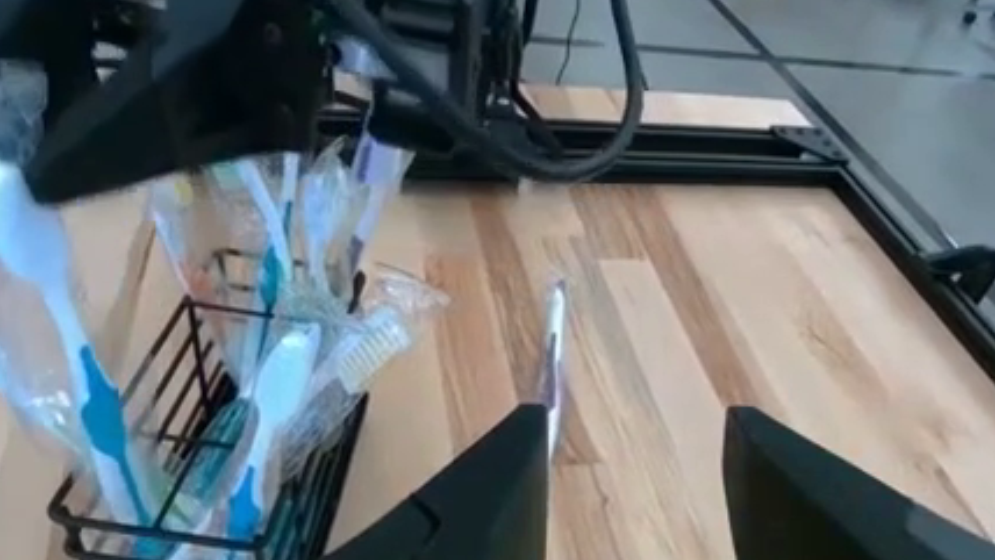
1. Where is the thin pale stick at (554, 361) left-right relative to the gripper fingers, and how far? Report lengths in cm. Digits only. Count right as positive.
-1.8
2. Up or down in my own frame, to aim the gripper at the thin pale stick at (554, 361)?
down
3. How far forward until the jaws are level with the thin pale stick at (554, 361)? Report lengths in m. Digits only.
0.345
